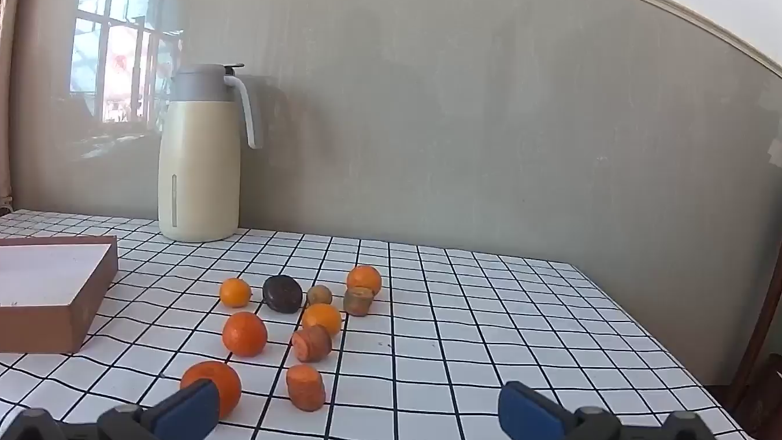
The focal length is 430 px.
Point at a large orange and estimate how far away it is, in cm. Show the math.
Location: (244, 329)
Endpoints: (224, 325), (266, 342)
Size in pixels = √((266 − 224)² + (342 − 325)²) = 45 px
Physical size ≈ 3.8 cm
Depth = focal length × physical size / size in pixels = 430 × 3.8 / 45 = 36.3 cm
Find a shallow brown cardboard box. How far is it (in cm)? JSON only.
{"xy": [54, 329], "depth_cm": 30.4}
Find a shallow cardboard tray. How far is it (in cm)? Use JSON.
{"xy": [35, 292], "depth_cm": 40.2}
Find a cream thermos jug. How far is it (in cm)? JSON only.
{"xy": [199, 151], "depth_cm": 58.2}
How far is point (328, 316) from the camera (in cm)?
39.3
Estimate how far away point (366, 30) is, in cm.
63.4
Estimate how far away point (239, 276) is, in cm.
52.9
